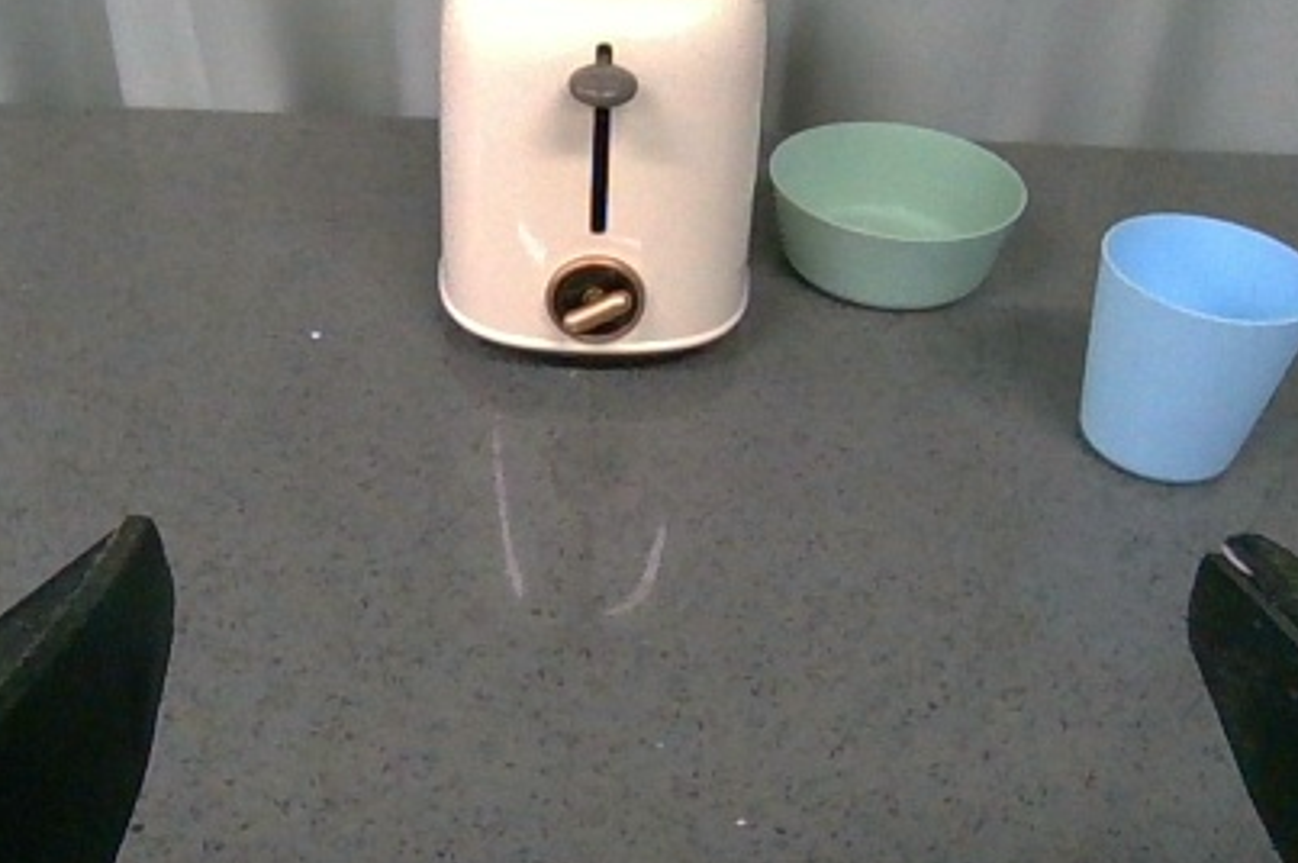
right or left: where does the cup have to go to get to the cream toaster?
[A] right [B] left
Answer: B
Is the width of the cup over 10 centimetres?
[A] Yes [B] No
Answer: B
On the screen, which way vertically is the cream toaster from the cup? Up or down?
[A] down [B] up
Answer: B
